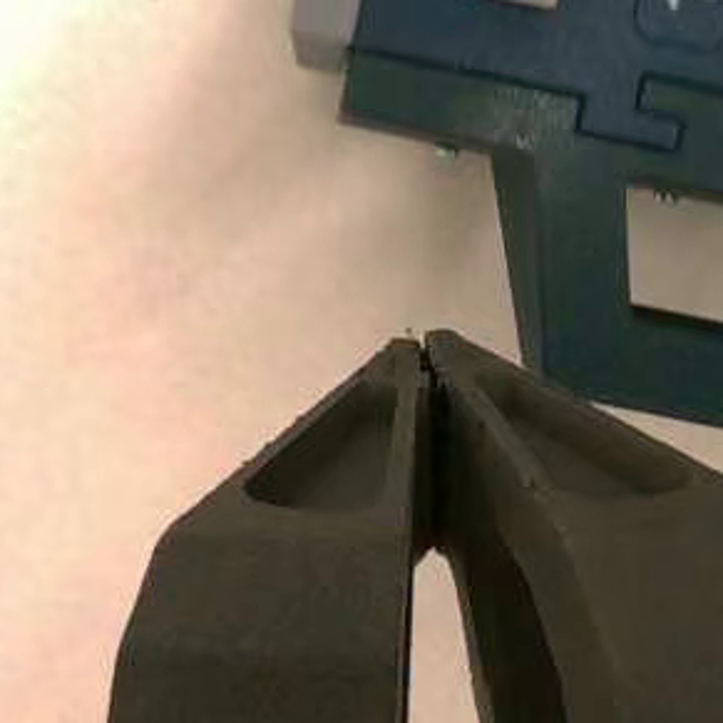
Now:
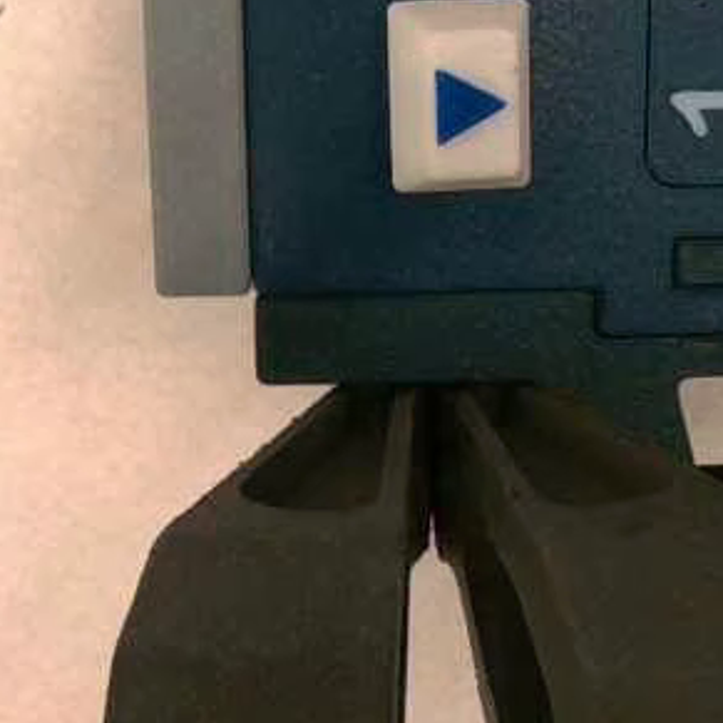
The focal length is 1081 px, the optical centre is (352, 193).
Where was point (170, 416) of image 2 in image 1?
[252, 325]
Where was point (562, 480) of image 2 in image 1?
on the gripper
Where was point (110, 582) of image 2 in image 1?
[189, 460]
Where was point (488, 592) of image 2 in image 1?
on the gripper
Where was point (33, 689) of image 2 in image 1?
[116, 547]
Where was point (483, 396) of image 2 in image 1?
moved
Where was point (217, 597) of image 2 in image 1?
on the gripper
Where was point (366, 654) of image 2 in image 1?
on the gripper
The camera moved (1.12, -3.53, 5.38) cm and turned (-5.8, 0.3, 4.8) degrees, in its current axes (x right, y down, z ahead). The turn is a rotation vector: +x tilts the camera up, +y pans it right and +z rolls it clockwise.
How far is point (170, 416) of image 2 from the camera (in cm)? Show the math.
In image 1: (252, 325)
Lens distortion: small
Without the rotation = (252, 325) rotated by (5.8, -0.3, -4.8) degrees = (254, 223)
Disparity in y = 223 - 416 = -193 px
Pixels from centre = 223 - 193 = 30 px
Depth = (focal length * move down - pixels from centre * move ahead) / disparity = (1081 * (-3.53) - 30 * 5.38) / (-193) = (-3815.93 - 161.4) / (-193) = -3977.33 / (-193) = 20.6 cm
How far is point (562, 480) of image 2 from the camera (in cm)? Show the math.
In image 1: it moves with the camera, so can't triangulate
Depth by eye ≈ 9.4 cm
